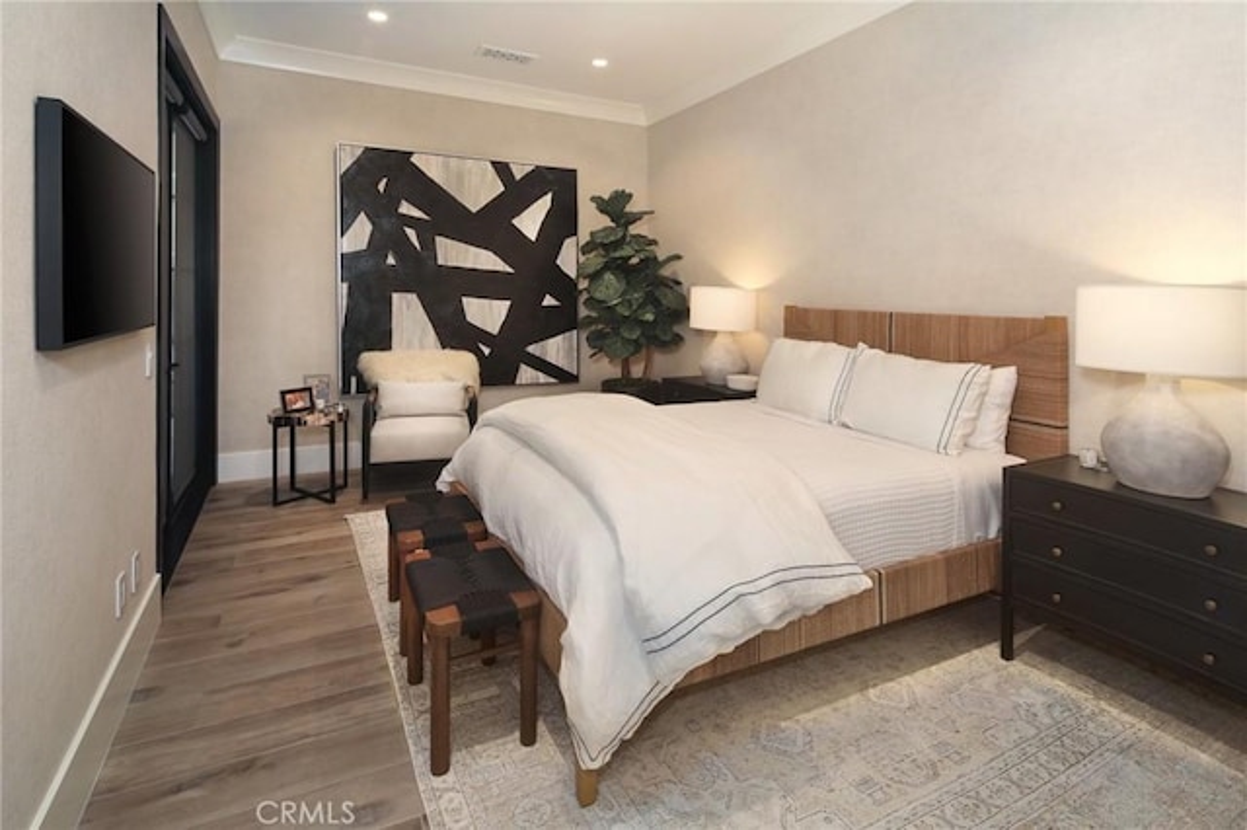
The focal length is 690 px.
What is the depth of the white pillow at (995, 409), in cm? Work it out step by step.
Opposite edges: (1001, 366), (986, 451)
Actual size ≈ 37.1 cm
Apparent size = √((1001 - 986)² + (451 - 366)²) = 86 px
Depth = focal length · actual size / apparent size = 690 · 37.1 / 86 = 297.7 cm
